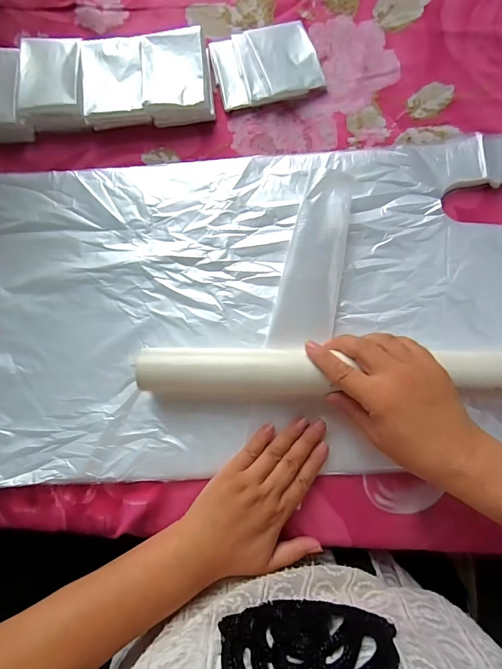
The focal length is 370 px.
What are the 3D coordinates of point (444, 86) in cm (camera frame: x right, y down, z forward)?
(19.8, -25.4, 37.6)

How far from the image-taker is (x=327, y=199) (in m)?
0.335

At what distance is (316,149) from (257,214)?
0.094 meters

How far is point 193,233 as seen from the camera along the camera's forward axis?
0.367 meters

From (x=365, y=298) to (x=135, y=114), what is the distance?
298mm

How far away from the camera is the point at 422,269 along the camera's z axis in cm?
35.1

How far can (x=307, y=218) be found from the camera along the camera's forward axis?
13.30 inches

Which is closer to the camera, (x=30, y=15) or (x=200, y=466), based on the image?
(x=200, y=466)

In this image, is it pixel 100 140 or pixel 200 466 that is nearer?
pixel 200 466

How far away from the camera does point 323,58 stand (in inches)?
15.34

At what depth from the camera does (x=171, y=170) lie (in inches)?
14.91

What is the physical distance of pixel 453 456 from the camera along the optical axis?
25.2cm

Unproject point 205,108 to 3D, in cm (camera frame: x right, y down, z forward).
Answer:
(-4.6, -23.0, 37.3)

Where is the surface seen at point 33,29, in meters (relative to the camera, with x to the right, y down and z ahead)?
(-0.244, -0.342, 0.411)

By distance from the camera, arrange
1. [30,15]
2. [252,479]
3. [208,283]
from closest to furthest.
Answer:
[252,479]
[208,283]
[30,15]

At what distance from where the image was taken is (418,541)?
329mm

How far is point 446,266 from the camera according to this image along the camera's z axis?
0.350 m

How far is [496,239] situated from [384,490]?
0.256 meters

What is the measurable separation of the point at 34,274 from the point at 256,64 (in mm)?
312

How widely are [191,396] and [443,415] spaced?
0.672 ft

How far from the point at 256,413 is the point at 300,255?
0.153 metres

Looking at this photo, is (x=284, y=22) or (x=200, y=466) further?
(x=284, y=22)

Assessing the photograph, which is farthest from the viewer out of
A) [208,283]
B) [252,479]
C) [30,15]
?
[30,15]
